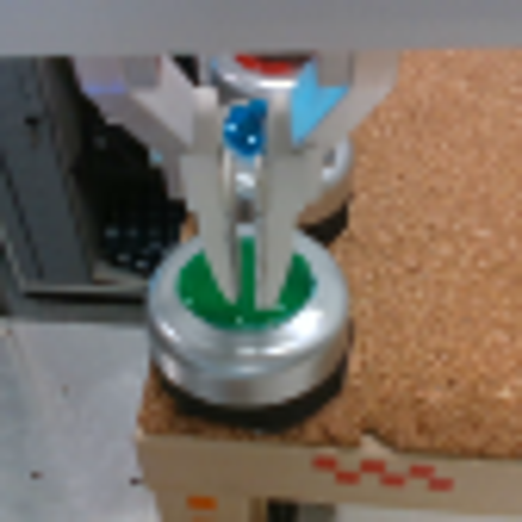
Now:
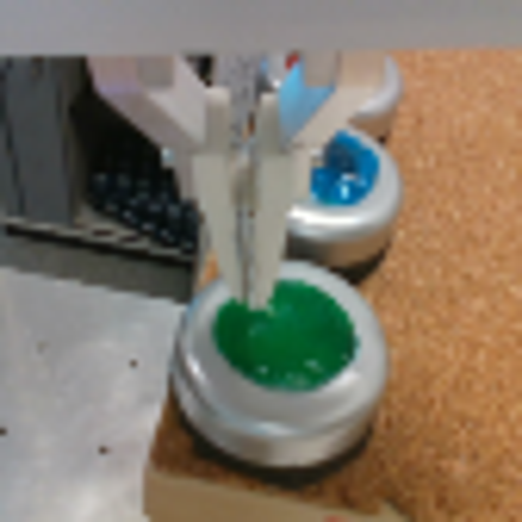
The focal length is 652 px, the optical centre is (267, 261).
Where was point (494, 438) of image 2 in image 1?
[469, 365]
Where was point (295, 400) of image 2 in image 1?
[258, 340]
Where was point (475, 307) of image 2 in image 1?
[442, 252]
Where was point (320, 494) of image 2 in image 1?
[302, 435]
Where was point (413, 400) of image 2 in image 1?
[387, 341]
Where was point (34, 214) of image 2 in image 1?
[51, 276]
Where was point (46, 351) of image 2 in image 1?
[69, 394]
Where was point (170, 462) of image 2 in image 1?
[157, 424]
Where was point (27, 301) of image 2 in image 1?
[46, 349]
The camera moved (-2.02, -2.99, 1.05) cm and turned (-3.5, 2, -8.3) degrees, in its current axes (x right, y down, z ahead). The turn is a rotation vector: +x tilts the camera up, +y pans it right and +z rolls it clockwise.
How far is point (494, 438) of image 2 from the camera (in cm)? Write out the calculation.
Same point in image 1: (469, 365)
Lens distortion: small
Corrected for the turn = (469, 365) rotated by (3.5, -2, 8.3) degrees = (429, 350)
Parallax in y = 350 - 438 = -88 px
Pixels from centre = 350 - 261 = 89 px
Depth = (focal length * move down - pixels from centre * move ahead) / parallax = (652 * (-2.99) - 89 * 1.05) / (-88) = (-1949.48 - 93.45) / (-88) = -2042.93 / (-88) = 23.2 cm
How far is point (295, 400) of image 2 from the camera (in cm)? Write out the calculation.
Same point in image 1: (258, 340)
Lens distortion: small
Corrected for the turn = (258, 340) rotated by (3.5, -2, 8.3) degrees = (227, 296)
Parallax in y = 296 - 400 = -104 px
Pixels from centre = 296 - 261 = 35 px
Depth = (focal length * move down - pixels from centre * move ahead) / parallax = (652 * (-2.99) - 35 * 1.05) / (-104) = (-1949.48 - 36.75) / (-104) = -1986.23 / (-104) = 19.1 cm
